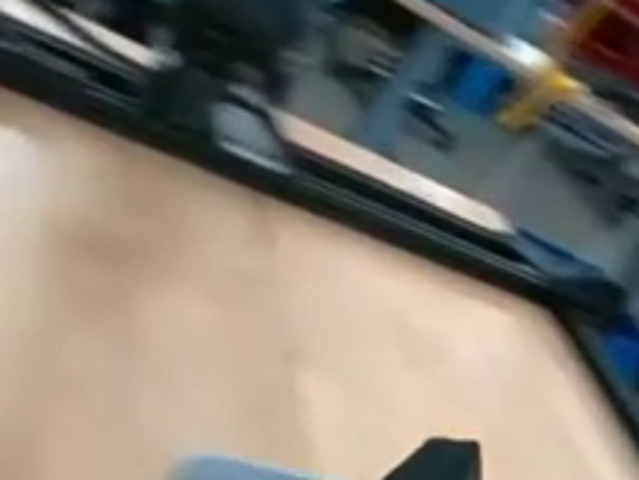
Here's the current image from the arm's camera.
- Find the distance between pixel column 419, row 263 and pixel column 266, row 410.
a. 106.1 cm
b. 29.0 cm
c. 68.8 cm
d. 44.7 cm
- b
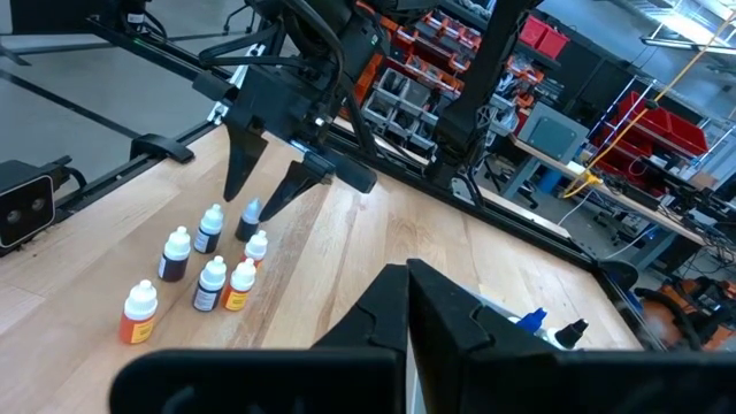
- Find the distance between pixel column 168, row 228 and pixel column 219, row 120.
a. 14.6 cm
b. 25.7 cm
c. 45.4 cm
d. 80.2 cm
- b
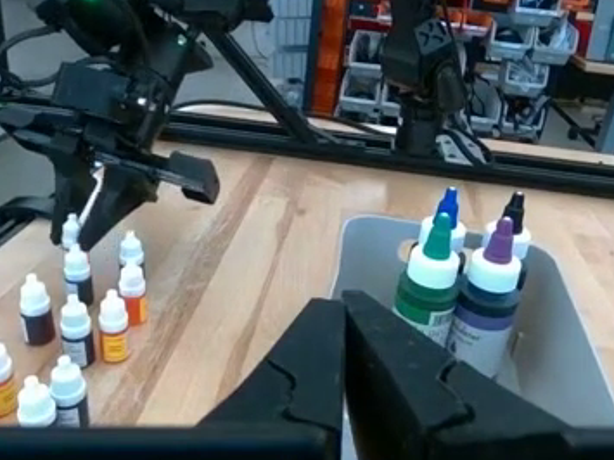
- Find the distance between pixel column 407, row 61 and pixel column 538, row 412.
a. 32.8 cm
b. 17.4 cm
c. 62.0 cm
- c
